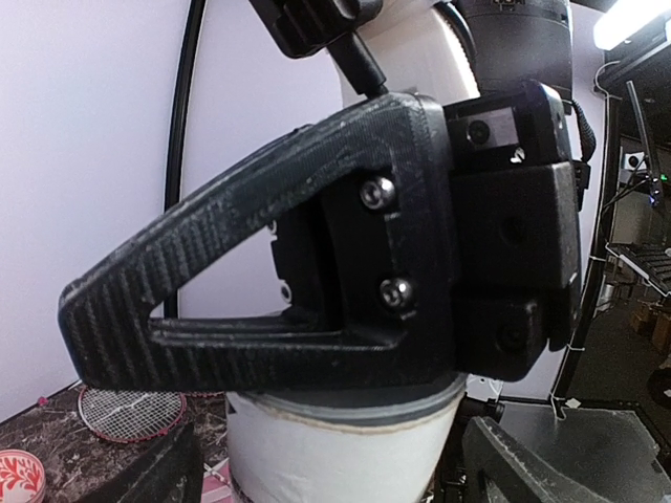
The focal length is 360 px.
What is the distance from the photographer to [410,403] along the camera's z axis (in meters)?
0.07

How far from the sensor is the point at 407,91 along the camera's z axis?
94 millimetres

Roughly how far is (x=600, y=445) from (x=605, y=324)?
10.46 inches

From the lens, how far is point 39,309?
0.53 meters

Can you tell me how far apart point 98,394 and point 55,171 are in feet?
1.44

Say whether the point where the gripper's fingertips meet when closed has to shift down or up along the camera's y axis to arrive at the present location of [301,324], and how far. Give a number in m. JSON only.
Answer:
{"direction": "up", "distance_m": 0.036}

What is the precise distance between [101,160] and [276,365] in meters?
0.78

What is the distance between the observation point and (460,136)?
76 millimetres

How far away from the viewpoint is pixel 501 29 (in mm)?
116

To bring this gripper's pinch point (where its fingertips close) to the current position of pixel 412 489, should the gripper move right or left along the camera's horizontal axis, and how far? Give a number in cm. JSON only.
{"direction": "right", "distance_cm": 2.0}

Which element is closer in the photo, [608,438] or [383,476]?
[383,476]

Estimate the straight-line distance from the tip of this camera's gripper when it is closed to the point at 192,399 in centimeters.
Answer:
64.8

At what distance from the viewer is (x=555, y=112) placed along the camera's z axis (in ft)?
0.20

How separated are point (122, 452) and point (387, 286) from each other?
1.970 ft

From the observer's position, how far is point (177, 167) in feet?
2.83

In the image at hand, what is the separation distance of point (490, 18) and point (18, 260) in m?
0.72

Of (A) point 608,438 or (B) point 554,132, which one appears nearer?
(B) point 554,132

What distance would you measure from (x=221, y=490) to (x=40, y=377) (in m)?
0.44

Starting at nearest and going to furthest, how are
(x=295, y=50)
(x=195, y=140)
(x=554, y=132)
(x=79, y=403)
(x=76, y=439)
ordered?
(x=554, y=132) → (x=295, y=50) → (x=76, y=439) → (x=79, y=403) → (x=195, y=140)

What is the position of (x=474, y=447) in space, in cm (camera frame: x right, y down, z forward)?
(4.1, 5.5, 8.5)

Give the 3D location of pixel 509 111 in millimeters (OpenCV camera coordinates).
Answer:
(40, -31, 67)

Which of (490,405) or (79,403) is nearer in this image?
(490,405)

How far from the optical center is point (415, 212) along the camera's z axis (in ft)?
0.23

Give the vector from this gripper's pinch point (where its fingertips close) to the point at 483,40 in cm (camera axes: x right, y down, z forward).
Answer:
(6.3, -14.3, 3.0)

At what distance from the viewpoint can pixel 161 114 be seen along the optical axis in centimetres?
79.7

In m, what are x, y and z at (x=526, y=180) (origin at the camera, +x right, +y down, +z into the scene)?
(0.040, -0.014, 0.063)

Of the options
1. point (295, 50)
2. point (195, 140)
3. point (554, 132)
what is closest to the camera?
point (554, 132)
